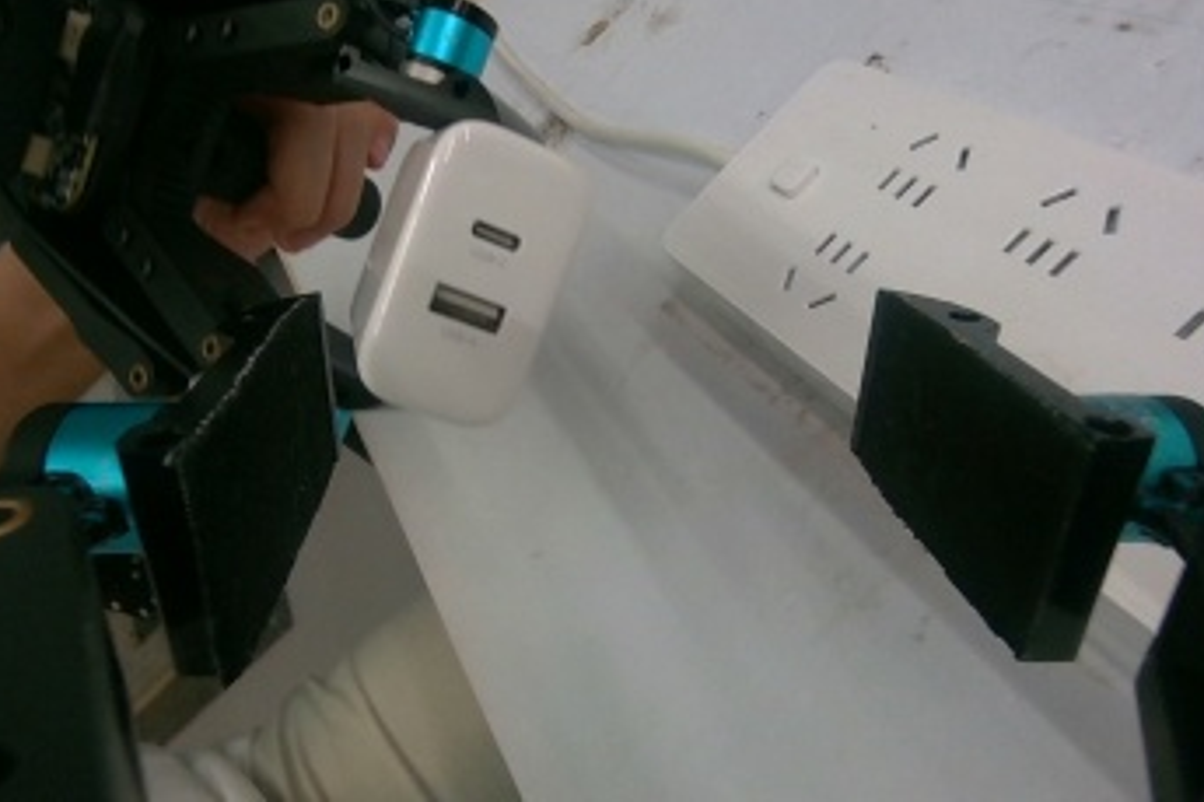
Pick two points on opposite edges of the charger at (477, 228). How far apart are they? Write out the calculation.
Physical span ≈ 4.8 cm
Endpoints: (414, 410), (513, 129)
Span in pixels = √((513 − 414)² + (410 − 129)²) = 298 px
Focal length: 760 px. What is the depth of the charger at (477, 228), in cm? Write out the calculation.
Distance from the camera = focal length × physical span ÷ span in pixels = 760 × 4.8 ÷ 298 = 12.2 cm
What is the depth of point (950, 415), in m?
0.093
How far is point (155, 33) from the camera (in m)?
0.165
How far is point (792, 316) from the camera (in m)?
0.218
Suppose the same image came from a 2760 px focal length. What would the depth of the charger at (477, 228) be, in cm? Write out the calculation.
Distance from the camera = focal length × physical span ÷ span in pixels = 2760 × 4.8 ÷ 298 = 44.5 cm
